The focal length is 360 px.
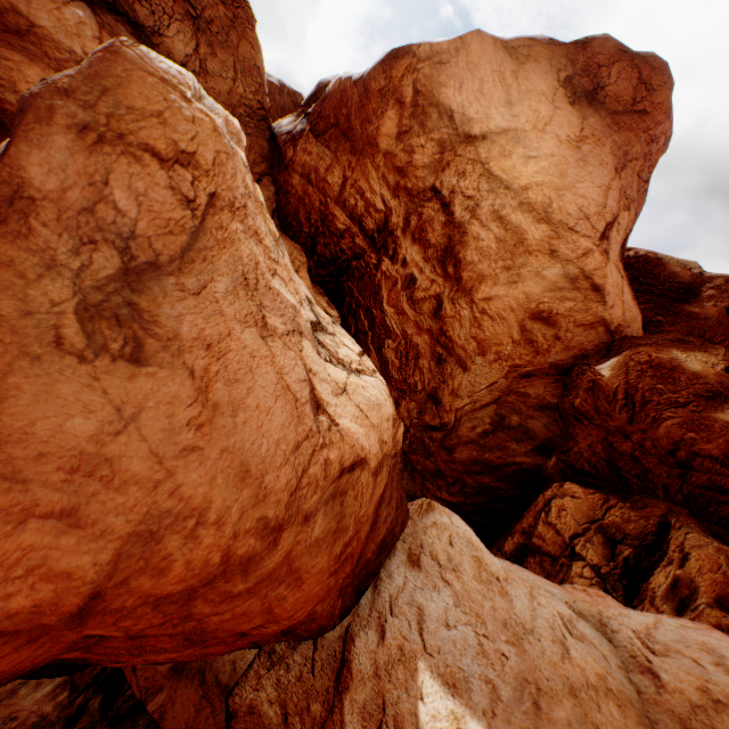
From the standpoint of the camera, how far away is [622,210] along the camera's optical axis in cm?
1688

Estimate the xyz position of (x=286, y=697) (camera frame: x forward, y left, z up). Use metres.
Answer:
(7.05, 1.51, -6.45)

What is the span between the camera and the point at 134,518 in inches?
146

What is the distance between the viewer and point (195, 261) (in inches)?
192

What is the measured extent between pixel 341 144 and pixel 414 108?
4.16 metres

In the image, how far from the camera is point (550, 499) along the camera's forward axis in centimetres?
1306

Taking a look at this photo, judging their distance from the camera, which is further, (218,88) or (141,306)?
(218,88)

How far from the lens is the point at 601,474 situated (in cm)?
1525

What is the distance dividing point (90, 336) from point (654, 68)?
25903mm

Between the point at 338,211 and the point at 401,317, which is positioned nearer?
the point at 401,317

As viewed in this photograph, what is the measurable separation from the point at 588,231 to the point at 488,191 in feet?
16.1

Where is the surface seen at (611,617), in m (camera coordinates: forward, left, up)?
(6.45, -4.36, -4.48)

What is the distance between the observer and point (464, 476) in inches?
688

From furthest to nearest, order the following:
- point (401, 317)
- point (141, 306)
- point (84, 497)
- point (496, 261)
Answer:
point (401, 317) → point (496, 261) → point (141, 306) → point (84, 497)

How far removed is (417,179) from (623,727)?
17.1 m

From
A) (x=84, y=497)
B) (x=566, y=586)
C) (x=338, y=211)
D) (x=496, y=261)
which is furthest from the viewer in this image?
(x=338, y=211)

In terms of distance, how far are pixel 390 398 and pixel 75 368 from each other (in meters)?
6.46

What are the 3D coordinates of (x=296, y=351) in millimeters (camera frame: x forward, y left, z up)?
(5953, 1107, 214)

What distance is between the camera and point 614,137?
16.9m

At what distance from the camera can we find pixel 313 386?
6.19 metres

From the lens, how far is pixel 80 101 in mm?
4066

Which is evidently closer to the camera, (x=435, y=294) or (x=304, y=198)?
(x=435, y=294)

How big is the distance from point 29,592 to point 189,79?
254 inches
